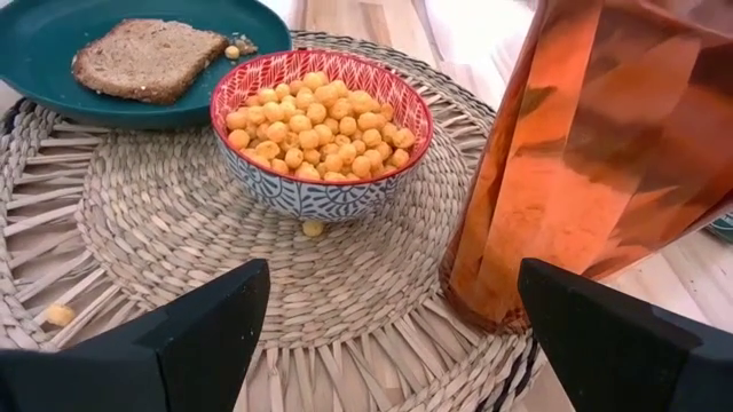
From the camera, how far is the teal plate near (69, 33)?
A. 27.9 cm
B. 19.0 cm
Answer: A
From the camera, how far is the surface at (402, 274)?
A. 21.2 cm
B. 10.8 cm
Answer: A
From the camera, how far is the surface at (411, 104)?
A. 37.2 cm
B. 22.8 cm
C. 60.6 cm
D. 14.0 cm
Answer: B
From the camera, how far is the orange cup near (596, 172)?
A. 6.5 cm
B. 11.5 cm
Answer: B
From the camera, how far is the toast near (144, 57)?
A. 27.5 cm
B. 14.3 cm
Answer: A
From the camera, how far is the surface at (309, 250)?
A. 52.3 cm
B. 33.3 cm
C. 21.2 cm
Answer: C
